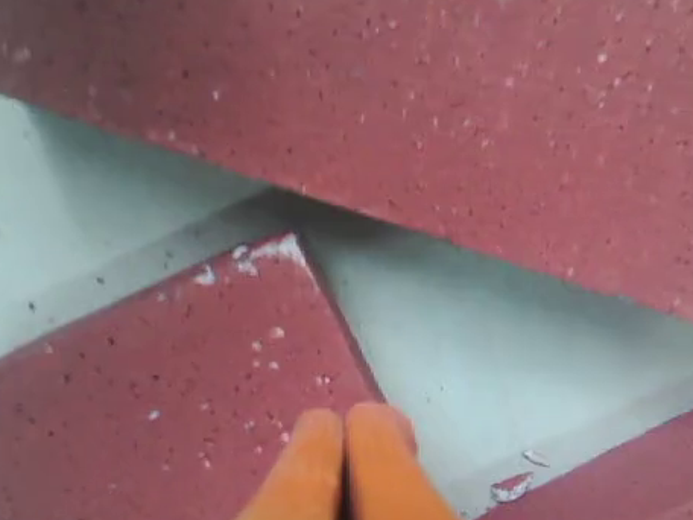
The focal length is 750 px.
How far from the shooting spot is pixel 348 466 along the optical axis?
97 millimetres

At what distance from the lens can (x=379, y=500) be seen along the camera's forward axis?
0.088 meters

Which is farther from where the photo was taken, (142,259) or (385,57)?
(142,259)

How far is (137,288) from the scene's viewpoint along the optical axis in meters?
0.255

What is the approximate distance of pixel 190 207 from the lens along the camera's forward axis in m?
0.254

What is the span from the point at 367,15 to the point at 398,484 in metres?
0.143

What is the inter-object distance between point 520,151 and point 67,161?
147 millimetres

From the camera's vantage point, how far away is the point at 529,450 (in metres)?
0.275

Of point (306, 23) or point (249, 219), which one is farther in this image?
point (249, 219)

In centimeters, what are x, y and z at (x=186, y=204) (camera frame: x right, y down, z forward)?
(-5.4, -1.9, 25.4)

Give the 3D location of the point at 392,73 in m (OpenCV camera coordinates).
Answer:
(0.013, -0.050, 0.203)

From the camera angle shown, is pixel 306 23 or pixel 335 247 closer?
pixel 306 23

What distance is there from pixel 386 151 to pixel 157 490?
11.7cm

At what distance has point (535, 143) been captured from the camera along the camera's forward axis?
0.206 m

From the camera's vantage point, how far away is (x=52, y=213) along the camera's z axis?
0.252 m

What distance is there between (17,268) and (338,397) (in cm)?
12.1

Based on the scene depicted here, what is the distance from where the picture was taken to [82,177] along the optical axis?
0.824ft

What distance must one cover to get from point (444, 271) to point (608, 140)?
0.076m

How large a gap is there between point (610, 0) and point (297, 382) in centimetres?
13.4

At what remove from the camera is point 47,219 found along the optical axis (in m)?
0.253

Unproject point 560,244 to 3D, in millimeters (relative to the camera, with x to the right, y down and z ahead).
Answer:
(60, -5, 211)
